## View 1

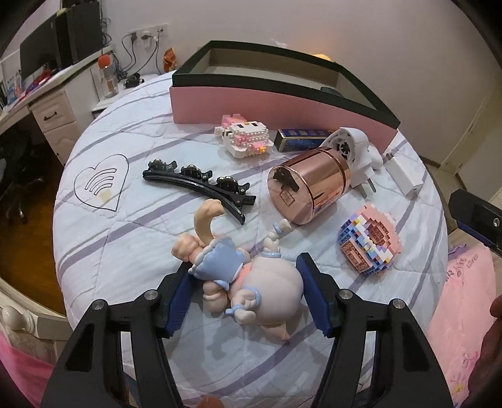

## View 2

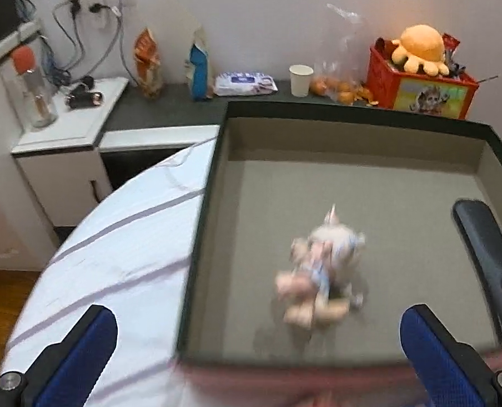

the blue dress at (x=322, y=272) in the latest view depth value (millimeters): 200
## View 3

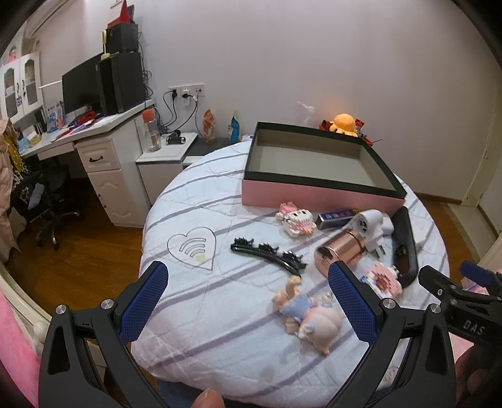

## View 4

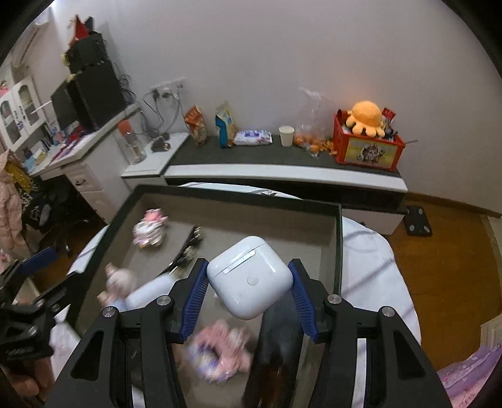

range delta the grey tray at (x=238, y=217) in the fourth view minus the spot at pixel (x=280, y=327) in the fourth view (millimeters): 84
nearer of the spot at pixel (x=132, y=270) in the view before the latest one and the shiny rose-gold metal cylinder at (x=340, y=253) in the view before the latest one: shiny rose-gold metal cylinder at (x=340, y=253) in the view before the latest one
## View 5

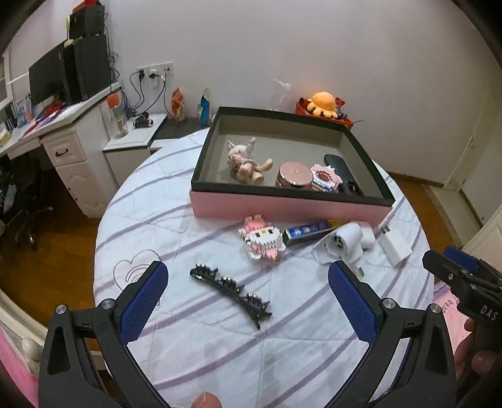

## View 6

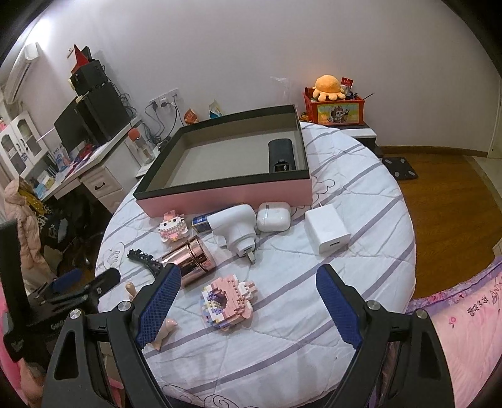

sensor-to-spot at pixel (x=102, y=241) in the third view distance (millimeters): 1084
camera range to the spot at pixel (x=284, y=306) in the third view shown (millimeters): 164
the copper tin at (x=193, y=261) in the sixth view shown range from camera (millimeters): 205
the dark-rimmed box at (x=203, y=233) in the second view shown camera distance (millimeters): 215
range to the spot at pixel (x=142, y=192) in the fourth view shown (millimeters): 262
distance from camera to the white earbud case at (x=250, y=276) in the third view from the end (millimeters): 97
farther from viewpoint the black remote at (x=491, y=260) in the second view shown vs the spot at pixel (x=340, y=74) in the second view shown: spot at pixel (x=340, y=74) in the second view shown
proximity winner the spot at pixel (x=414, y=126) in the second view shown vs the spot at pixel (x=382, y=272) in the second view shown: spot at pixel (x=382, y=272) in the second view shown
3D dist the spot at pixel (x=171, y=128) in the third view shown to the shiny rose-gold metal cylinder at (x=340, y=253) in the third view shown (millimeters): 1380
